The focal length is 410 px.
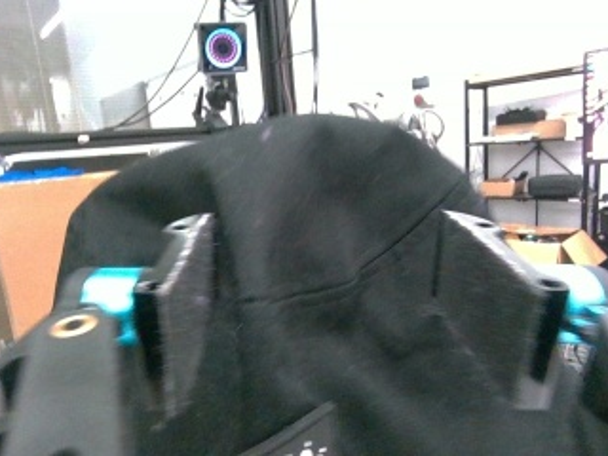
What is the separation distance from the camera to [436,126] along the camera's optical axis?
333.2cm

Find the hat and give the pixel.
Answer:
[301,236]

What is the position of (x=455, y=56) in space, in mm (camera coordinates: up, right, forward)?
(1302, 1139, 3165)

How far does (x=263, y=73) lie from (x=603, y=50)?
110.8cm

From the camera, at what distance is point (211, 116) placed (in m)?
1.25

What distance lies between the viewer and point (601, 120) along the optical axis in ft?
4.64

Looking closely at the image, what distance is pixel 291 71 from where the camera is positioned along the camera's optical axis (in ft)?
4.33

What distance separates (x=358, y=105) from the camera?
9.607ft

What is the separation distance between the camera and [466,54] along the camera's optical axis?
3114 mm

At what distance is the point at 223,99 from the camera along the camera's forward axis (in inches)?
47.89

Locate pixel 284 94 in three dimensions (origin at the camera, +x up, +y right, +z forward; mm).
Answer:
(427, -65, 1312)

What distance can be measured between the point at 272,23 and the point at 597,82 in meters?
1.08

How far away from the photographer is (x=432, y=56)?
326.6 cm

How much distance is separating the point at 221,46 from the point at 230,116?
0.693 ft
